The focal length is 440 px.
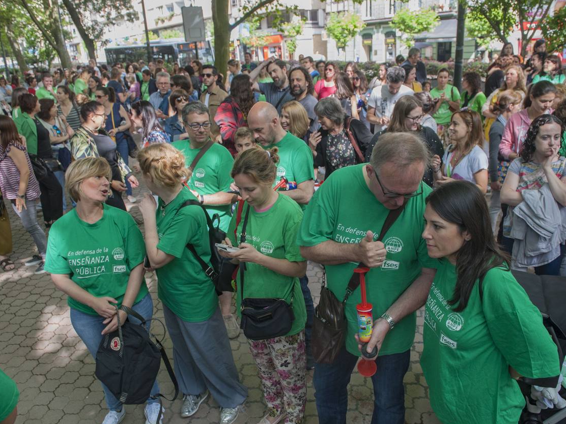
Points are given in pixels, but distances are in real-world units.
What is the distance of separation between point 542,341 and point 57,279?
104 inches

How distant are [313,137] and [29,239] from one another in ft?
16.4

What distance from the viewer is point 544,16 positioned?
1114cm

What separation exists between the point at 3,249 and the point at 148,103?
9.28ft

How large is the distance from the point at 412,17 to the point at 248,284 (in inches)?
1441

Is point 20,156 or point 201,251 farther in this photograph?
point 20,156

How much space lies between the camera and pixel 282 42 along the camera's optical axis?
52891 millimetres

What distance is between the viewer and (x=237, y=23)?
1372 centimetres

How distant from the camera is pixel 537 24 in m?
11.3

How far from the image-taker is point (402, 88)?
6706 mm

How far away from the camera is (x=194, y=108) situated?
374cm

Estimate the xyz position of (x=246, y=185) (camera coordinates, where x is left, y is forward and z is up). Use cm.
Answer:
(21, 250, 15)

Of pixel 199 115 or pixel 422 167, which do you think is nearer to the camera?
pixel 422 167

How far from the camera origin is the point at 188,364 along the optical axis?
10.6 feet

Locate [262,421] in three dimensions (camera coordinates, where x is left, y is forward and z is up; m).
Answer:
(0.15, 3.08, -1.49)

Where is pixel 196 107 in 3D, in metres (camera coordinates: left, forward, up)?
(0.74, 3.76, 0.89)

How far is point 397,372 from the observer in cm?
235

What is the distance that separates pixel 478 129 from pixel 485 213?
8.08ft

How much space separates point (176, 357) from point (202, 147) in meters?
1.72

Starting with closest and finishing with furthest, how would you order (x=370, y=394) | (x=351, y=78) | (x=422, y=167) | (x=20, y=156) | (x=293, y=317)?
(x=422, y=167) → (x=293, y=317) → (x=370, y=394) → (x=20, y=156) → (x=351, y=78)

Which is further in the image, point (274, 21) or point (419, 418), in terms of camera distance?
point (274, 21)

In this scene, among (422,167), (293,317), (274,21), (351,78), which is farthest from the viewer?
(274,21)

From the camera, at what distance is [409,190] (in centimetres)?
201
